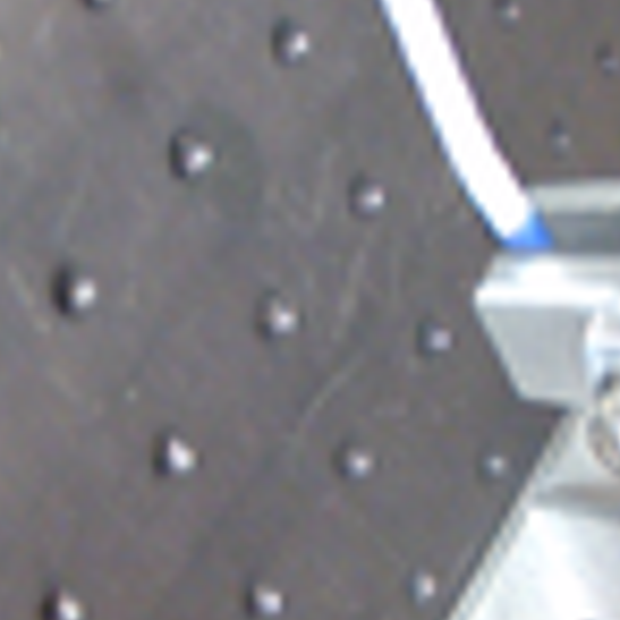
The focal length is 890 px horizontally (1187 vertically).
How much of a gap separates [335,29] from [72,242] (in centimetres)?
5.5

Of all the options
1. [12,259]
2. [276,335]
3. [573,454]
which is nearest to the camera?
[12,259]

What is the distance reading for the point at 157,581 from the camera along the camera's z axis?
13.2 cm

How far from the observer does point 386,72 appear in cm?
15.8

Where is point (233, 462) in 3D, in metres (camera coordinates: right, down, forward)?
(-0.012, 0.018, 0.140)

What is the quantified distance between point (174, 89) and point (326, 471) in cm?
5.4

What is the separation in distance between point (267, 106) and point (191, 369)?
0.04 meters

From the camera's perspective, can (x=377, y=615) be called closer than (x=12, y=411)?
No

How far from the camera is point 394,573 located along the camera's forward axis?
15.9cm

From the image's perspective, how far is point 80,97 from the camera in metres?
0.13

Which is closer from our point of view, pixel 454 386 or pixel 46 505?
pixel 46 505

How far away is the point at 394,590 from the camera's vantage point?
15.9 cm

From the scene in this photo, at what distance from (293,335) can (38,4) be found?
0.06 m

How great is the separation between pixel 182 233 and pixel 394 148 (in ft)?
0.14

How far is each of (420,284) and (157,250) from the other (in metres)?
0.05

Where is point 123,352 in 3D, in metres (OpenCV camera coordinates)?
(-0.028, 0.005, 0.130)

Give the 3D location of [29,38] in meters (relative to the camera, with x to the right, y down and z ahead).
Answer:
(-0.040, -0.029, 0.121)

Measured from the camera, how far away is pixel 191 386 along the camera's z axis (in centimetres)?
13.6

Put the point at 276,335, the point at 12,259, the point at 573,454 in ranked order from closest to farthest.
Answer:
the point at 12,259
the point at 276,335
the point at 573,454

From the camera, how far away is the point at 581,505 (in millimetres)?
169

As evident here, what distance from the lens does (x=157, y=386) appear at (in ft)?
0.43

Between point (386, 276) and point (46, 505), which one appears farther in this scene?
point (386, 276)

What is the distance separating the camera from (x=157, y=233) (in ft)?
0.44
